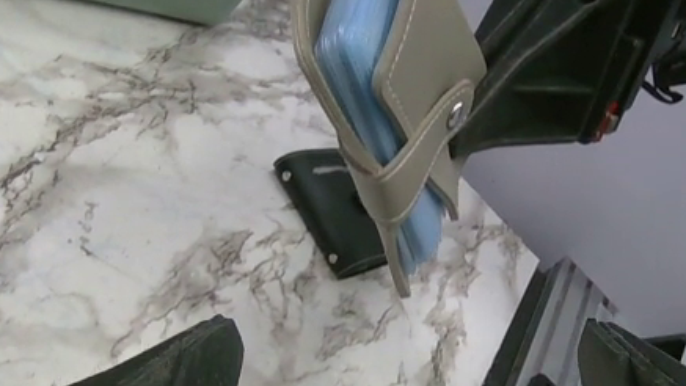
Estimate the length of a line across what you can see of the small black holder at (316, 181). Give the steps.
Actual size ~ 10.5 cm
Edges: (302, 151), (362, 271)
Apparent size = sqrt((362 - 302)**2 + (271 - 151)**2) = 134 px
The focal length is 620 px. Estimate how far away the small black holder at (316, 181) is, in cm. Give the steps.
Distance from the camera = focal length * actual size / apparent size = 620 * 10.5 / 134 = 48.6 cm
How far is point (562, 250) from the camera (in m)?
0.72
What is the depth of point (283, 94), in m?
0.54
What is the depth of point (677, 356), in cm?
39.6
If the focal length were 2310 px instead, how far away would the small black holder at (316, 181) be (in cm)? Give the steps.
Distance from the camera = focal length * actual size / apparent size = 2310 * 10.5 / 134 = 181.0 cm
